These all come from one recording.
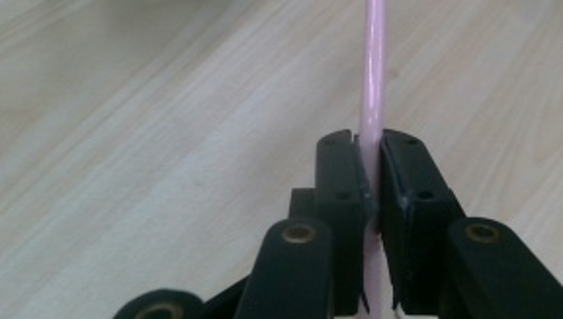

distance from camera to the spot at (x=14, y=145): 0.16m
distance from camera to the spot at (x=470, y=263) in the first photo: 0.06m
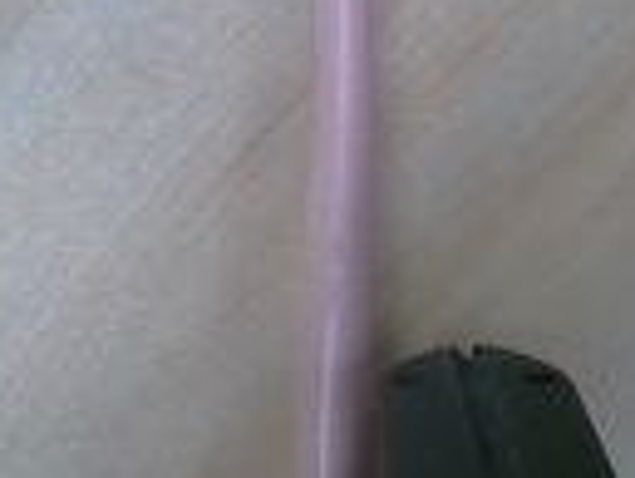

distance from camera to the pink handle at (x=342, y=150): 0.11m
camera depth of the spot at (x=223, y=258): 0.11m
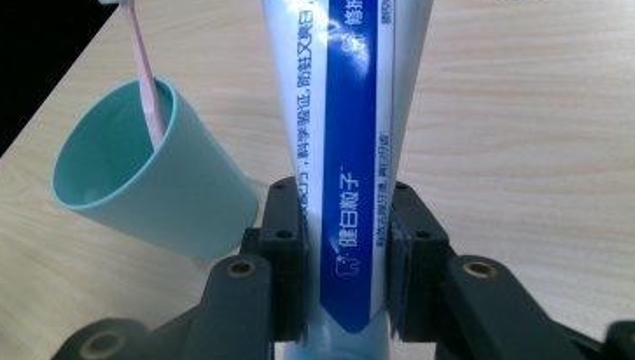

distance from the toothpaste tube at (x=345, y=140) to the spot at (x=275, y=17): 0.03m
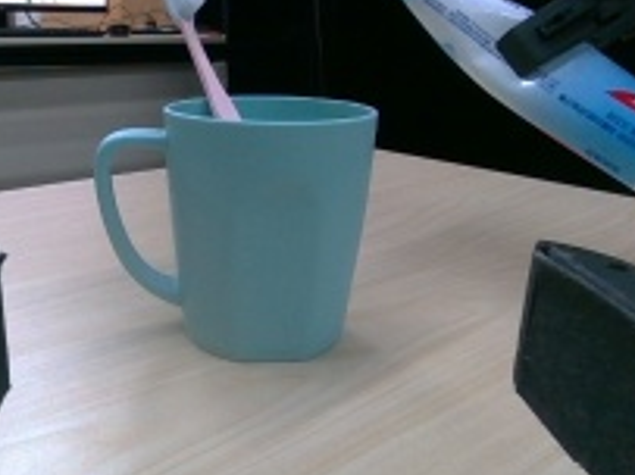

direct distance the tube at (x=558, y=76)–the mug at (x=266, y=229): 0.18m
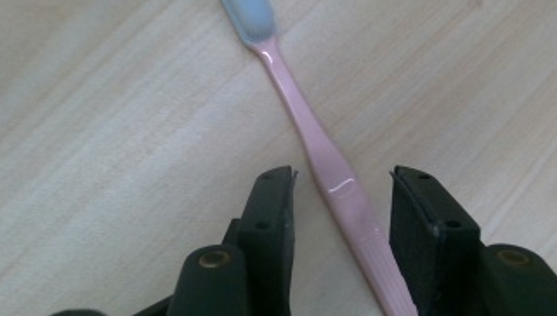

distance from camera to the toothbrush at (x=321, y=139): 0.13m
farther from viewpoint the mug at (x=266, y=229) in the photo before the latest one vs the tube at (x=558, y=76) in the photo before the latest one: the tube
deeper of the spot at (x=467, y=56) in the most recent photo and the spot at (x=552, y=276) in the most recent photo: the spot at (x=467, y=56) in the most recent photo
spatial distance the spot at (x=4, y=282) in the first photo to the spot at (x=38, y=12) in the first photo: 0.10m
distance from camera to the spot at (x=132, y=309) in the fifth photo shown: 0.12m
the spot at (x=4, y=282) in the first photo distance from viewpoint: 0.15m
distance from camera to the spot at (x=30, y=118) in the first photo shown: 0.16m
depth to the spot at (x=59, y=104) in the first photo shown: 0.17m
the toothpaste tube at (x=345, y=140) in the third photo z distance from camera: 0.08m
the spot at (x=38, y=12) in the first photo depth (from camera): 0.18m
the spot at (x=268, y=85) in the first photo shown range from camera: 0.18m
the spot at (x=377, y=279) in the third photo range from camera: 0.09m
